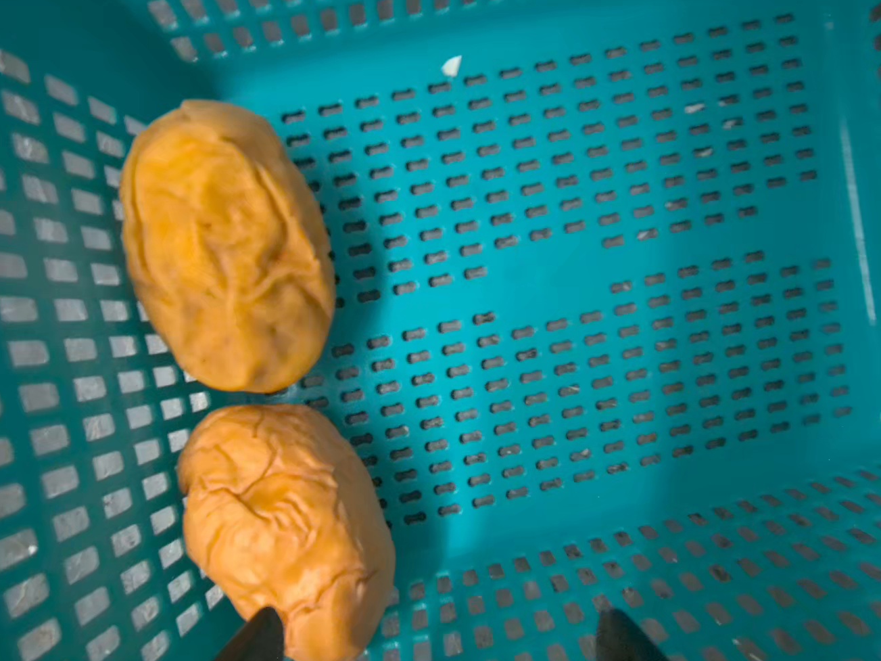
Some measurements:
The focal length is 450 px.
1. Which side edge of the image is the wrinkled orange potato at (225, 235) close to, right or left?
left
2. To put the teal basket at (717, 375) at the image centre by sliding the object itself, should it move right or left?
left
